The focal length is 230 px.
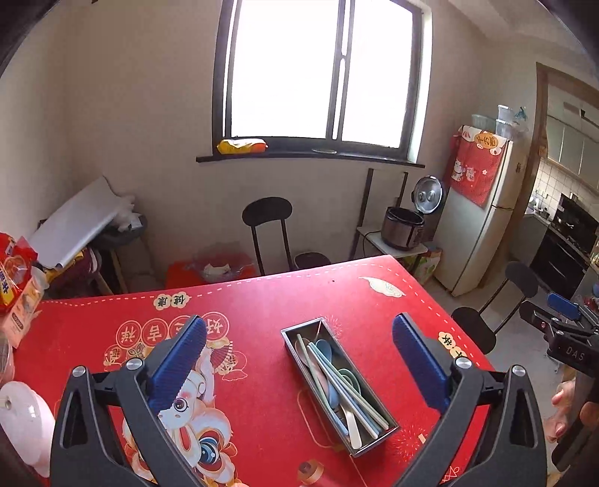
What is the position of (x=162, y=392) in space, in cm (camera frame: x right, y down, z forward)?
(-5.1, 5.4, 6.3)

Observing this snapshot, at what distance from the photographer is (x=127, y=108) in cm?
73.7

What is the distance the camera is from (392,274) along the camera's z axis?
0.681 metres

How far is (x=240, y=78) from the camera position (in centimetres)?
95.4

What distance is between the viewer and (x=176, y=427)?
0.875 feet

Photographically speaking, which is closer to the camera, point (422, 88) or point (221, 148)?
point (221, 148)

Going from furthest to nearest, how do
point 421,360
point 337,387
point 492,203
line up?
1. point 492,203
2. point 337,387
3. point 421,360

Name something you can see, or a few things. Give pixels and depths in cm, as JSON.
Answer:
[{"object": "red counter", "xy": [262, 300], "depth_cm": 55.9}, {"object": "metal tray", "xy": [369, 392], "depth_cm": 33.4}]

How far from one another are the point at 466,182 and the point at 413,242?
72.0 centimetres

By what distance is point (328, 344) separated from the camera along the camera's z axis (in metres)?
0.443

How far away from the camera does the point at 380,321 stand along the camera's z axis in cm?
52.1

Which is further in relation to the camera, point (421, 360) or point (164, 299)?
point (164, 299)

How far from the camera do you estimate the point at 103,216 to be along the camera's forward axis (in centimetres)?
73.3

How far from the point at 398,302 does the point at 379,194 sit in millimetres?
1124

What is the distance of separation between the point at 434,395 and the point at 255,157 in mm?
1191

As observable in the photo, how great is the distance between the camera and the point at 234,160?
3.544 ft

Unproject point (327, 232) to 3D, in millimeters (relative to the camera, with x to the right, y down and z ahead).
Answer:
(199, -116, 1551)

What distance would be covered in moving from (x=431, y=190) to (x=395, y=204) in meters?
0.330
